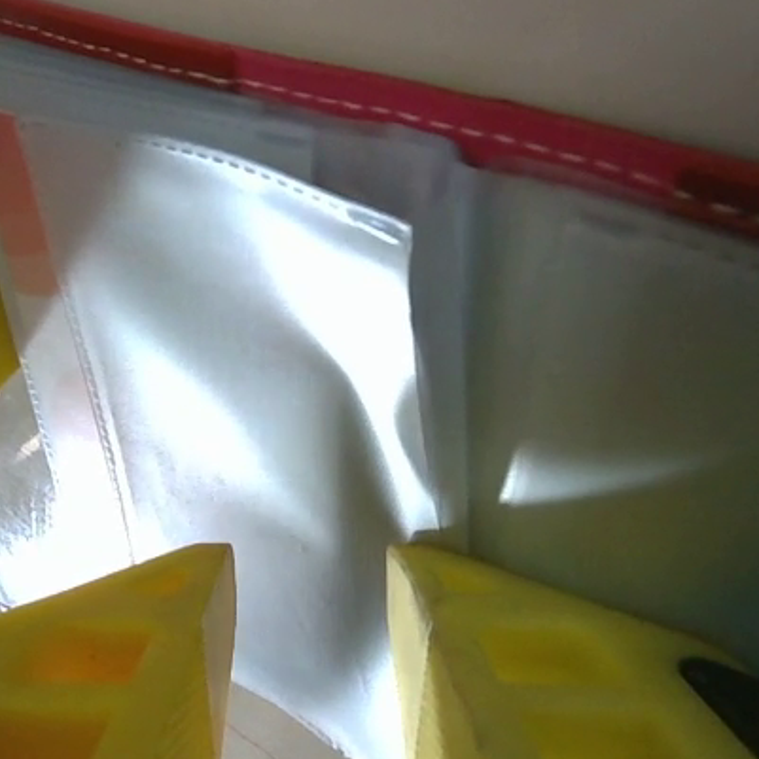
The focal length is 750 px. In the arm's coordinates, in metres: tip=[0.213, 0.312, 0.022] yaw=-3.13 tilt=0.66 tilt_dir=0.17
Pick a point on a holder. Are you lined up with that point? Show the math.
Holder: at (368, 97)
Going straight down, the gripper lands at: (354, 540)
Offset right in the picture ~ -0.001 m
Offset up in the picture ~ 0.059 m
Picture right, in the arm's axes = (cos(yaw), sin(yaw)) = (cos(-3.13), sin(-3.13)) = (-1.000, -0.012)
Picture up, in the arm's axes = (-sin(yaw), cos(yaw)) = (0.012, -1.000)
Move = offset right * picture right + offset up * picture up = -0.001 * (-1.000, -0.012) + 0.059 * (0.012, -1.000) = (0.002, -0.059) m
Goal = tip + move = (0.213, 0.312) + (0.002, -0.059) = (0.215, 0.253) m
Length of the move = sqrt(0.002**2 + (-0.059)**2) = 0.059 m
Lined up (within 0.02 m)? 0.059 >= 0.02, so no
